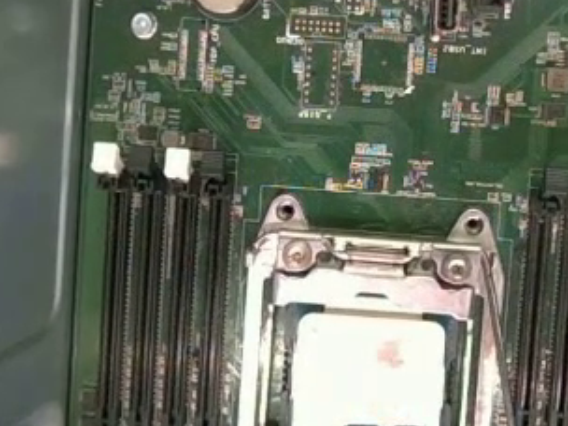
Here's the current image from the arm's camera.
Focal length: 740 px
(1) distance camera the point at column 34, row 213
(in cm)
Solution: 20.7 cm
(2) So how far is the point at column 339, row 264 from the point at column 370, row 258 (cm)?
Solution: 0.9 cm
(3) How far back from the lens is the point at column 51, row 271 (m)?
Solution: 0.221 m
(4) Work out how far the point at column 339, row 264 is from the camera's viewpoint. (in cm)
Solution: 21.7 cm
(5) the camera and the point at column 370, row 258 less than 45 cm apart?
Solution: Yes
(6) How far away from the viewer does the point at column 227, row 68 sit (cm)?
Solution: 22.1 cm
